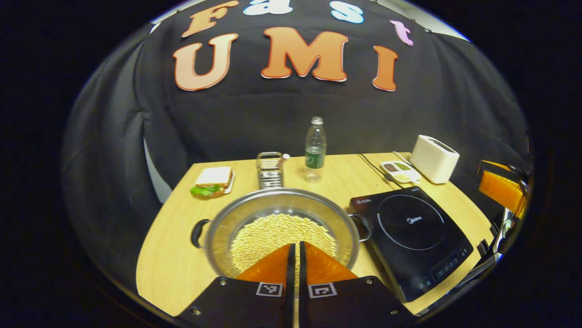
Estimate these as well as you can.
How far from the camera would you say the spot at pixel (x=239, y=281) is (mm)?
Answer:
Roughly 63 mm from the viewpoint.
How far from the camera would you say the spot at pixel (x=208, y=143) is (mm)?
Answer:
Roughly 662 mm from the viewpoint.
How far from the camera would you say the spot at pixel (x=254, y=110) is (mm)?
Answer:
Roughly 603 mm from the viewpoint.
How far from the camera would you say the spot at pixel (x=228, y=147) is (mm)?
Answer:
Roughly 688 mm from the viewpoint.
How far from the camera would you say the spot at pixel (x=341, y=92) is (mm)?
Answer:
Roughly 579 mm from the viewpoint.
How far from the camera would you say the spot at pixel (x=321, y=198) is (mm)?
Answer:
Roughly 327 mm from the viewpoint.
